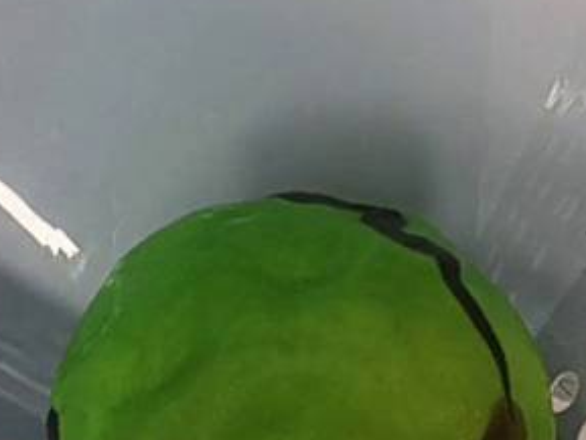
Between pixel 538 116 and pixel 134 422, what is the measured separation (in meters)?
0.098

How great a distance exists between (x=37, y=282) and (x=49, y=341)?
0.046ft

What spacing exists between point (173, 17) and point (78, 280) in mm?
58

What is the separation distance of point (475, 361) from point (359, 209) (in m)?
0.028

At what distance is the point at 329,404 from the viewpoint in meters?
0.075

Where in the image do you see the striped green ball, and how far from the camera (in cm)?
(295,410), 7.5 cm

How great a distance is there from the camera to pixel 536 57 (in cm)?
12.9

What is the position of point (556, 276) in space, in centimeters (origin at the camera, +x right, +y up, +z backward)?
(5.7, -1.3, -14.2)

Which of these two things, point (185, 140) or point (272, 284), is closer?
point (272, 284)

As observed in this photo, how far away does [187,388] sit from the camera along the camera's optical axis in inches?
3.01

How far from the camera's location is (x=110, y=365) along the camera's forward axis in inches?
3.25

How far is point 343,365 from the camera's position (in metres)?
0.077

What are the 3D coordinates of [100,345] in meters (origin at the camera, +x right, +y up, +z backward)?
(-0.025, -0.016, -0.086)

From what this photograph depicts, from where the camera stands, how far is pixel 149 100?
0.427 ft

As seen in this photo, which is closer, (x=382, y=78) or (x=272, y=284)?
(x=272, y=284)

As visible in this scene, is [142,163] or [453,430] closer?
[453,430]

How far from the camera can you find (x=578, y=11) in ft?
0.413

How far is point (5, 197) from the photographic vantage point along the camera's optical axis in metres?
0.135
